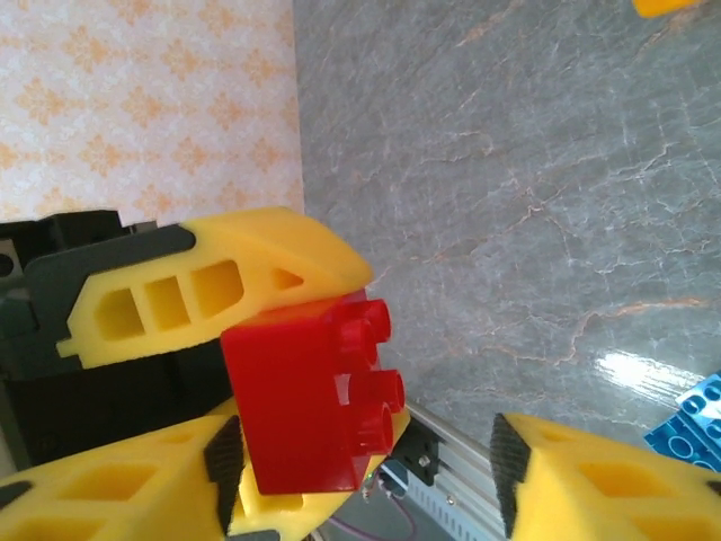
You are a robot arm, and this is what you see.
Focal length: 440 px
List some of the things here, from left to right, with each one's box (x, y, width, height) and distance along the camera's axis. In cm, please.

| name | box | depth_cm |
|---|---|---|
| yellow toy block | [57, 207, 315, 162] | 8.8 |
| yellow toy block | [211, 400, 199, 141] | 9.6 |
| blue toy block | [644, 411, 77, 61] | 26.6 |

